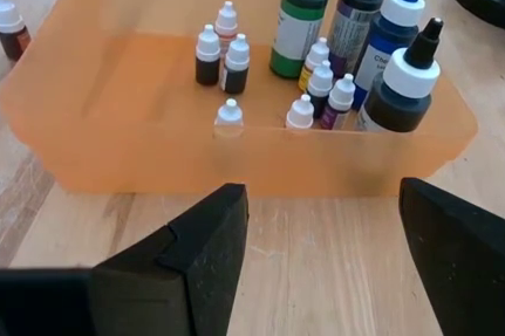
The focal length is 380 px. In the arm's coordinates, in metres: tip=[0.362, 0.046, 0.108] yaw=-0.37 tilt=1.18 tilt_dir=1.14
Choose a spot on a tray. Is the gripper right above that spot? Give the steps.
Tray: pixel (100, 101)
Going straight down, the gripper lands at: (273, 330)
Gap right in the image ≈ -0.130 m
Gap up in the image ≈ 0.141 m
Image right, in the arm's axes = (cos(yaw), sin(yaw)) = (cos(-0.37), sin(-0.37)) = (0.932, -0.362)
Image up, in the arm's axes = (-sin(yaw), cos(yaw)) = (0.362, 0.932)
Move = gap right × image right + gap up × image up = -0.130 × (0.932, -0.362) + 0.141 × (0.362, 0.932) = (-0.070, 0.178) m
New position = tip + move = (0.362, 0.046) + (-0.070, 0.178) = (0.292, 0.224) m
Length of the move = √((-0.070)² + 0.178²) = 0.191 m
Lined up (within 0.02 m)? 0.191 ≥ 0.02, so no
